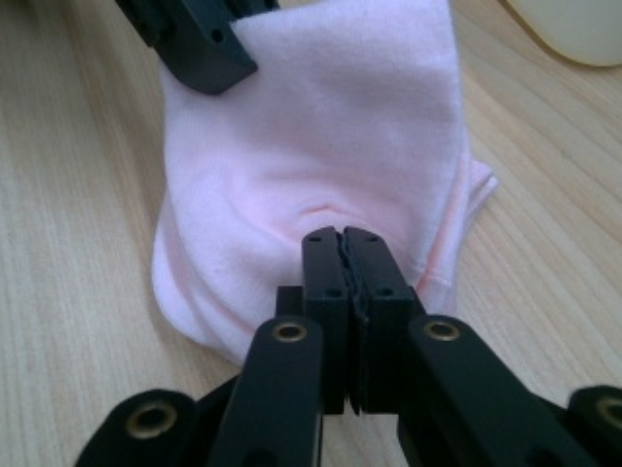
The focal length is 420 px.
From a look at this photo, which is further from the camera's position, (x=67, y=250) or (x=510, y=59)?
(x=510, y=59)

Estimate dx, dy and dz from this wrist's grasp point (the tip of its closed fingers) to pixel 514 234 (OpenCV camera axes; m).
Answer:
(0.059, -0.006, 0.025)

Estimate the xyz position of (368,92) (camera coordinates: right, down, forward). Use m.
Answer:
(0.012, -0.030, 0.090)

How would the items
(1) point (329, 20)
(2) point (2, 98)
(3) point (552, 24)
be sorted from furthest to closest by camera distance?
(3) point (552, 24), (2) point (2, 98), (1) point (329, 20)

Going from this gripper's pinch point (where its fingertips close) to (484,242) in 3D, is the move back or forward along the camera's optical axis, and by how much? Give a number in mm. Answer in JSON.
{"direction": "forward", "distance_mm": 22}

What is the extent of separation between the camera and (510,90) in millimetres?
170

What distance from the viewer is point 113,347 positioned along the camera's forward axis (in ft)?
0.349

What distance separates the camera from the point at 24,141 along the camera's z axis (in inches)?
5.20

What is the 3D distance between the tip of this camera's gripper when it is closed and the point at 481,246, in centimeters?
5.2

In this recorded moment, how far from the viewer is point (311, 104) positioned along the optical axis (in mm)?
95

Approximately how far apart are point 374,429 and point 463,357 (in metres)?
0.058

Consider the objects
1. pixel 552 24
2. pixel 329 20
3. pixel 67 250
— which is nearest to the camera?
pixel 329 20

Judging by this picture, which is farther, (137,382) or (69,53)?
(69,53)

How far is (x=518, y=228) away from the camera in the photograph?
0.456 feet

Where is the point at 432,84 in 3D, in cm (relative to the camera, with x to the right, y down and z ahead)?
(2.5, -3.0, 8.6)

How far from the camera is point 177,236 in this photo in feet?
0.343

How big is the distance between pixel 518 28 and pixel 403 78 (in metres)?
0.141

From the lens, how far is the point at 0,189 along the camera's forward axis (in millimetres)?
123

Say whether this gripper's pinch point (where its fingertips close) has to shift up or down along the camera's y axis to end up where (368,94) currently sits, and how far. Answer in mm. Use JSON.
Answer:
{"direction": "up", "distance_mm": 36}

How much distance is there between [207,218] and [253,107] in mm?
28

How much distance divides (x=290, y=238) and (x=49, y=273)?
0.068m

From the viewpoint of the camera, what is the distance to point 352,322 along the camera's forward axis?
0.219 feet

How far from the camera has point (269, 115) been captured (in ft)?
0.324

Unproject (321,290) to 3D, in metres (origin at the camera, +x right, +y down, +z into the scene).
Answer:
(0.002, 0.009, 0.066)

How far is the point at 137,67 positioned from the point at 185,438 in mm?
144

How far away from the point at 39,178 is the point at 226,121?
0.067 meters
